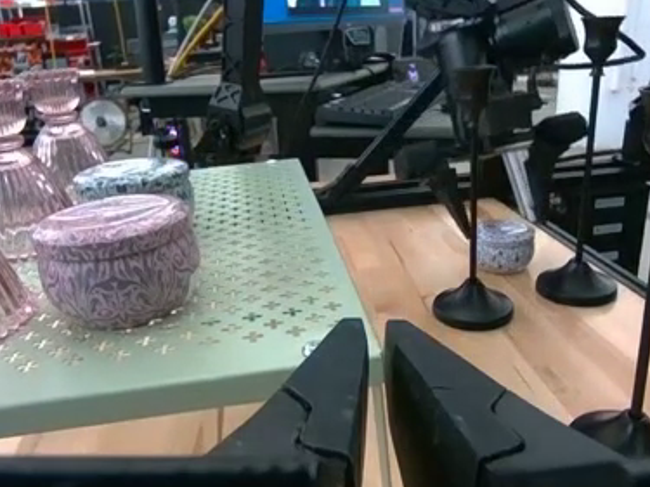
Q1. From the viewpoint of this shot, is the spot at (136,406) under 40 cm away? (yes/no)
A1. yes

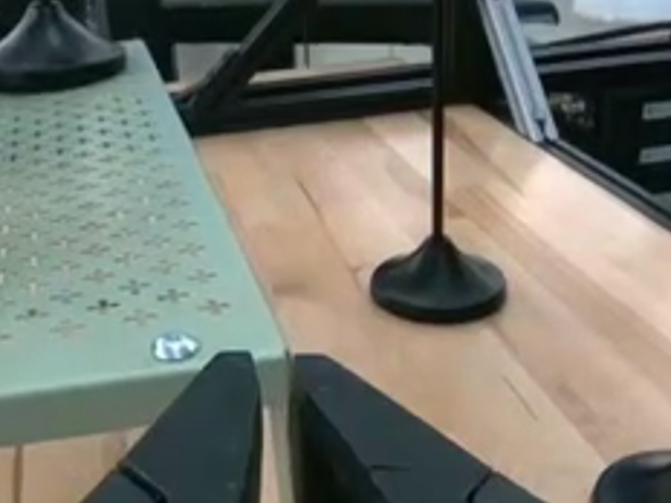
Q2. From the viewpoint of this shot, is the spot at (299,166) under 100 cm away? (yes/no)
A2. yes

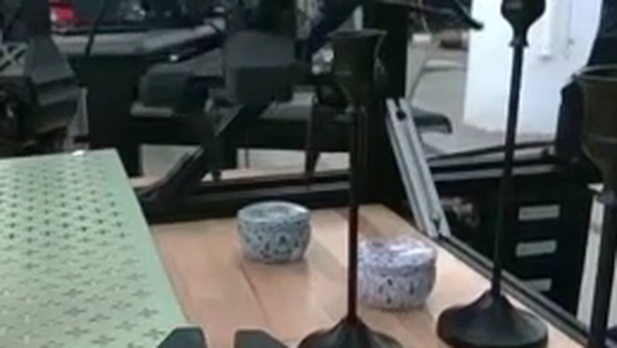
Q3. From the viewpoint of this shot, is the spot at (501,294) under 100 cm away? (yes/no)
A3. yes

